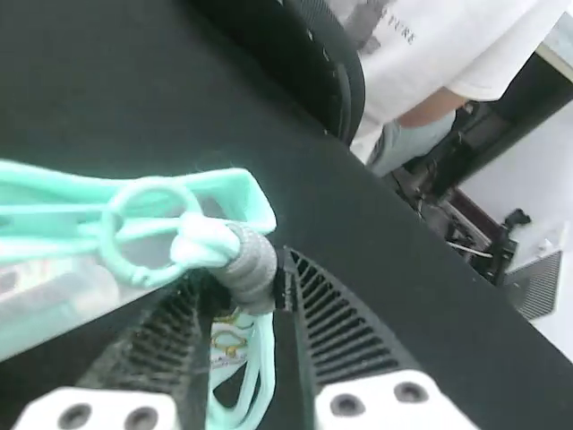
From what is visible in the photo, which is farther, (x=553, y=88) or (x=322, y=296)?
(x=553, y=88)

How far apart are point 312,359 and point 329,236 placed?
0.302 metres

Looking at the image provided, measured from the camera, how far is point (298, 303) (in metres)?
0.111

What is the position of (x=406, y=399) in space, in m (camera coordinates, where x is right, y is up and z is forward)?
(0.024, -0.037, 0.079)

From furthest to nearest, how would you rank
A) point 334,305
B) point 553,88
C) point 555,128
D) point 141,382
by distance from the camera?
point 555,128 → point 553,88 → point 334,305 → point 141,382

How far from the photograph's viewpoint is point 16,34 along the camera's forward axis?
358 millimetres

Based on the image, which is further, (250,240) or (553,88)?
(553,88)

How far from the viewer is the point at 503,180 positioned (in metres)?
1.420

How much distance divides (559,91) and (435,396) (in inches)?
46.83

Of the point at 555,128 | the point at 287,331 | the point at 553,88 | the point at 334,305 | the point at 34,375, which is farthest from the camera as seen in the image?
the point at 555,128

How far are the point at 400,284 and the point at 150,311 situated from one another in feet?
1.099

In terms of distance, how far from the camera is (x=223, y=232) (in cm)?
10.8

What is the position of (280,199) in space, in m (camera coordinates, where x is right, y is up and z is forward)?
(-0.001, 0.009, 0.387)

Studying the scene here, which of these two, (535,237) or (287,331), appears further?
(535,237)

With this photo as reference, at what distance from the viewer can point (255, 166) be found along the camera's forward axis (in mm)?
396

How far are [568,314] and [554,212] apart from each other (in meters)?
0.453

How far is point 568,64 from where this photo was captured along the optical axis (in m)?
0.968

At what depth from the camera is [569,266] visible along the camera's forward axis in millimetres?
1122

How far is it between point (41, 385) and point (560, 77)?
119.6 centimetres

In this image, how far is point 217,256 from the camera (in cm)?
10.9

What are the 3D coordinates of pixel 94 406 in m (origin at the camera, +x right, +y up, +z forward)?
(-0.033, -0.034, 0.071)

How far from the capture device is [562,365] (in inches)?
17.18

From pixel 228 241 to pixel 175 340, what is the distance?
0.092 ft
